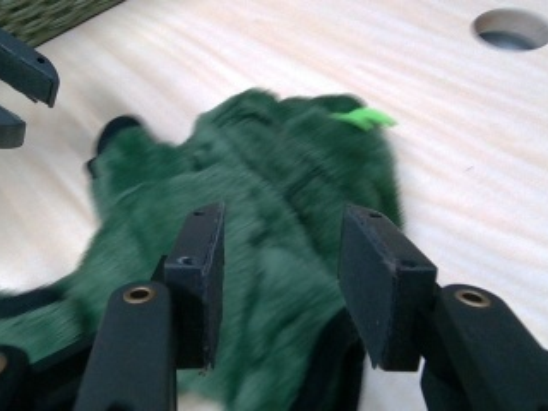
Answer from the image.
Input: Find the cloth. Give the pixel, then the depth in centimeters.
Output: (x=269, y=172), 21 cm
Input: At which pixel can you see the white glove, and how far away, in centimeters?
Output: White glove not found
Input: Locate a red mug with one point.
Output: Not in the image
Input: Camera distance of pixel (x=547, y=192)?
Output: 20 cm
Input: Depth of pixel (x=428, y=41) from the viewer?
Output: 27 cm
